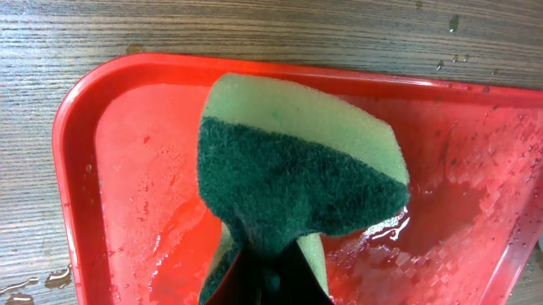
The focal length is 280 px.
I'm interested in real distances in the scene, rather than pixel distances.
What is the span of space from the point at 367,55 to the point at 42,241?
223 millimetres

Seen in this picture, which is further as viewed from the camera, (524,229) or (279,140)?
(524,229)

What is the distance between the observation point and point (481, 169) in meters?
0.24

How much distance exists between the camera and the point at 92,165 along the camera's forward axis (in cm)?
14.4

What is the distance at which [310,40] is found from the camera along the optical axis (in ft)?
0.53

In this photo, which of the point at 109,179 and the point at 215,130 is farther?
the point at 109,179

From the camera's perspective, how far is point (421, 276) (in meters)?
0.27

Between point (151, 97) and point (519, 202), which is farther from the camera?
point (519, 202)

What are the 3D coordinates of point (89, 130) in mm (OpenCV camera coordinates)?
(-92, -11, 137)

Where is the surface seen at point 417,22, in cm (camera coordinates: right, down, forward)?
(9.4, -8.5, 17.7)

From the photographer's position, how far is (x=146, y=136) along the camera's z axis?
0.489 feet

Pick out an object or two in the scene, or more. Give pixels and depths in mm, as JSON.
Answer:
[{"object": "coarse green sponge", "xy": [298, 169], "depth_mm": 76}]

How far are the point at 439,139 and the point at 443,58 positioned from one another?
0.06 m

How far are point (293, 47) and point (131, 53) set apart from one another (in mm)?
87

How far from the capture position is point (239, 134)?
0.08 m

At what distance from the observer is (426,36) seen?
0.18 meters

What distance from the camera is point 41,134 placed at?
13.7 centimetres

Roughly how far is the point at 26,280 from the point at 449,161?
304 mm
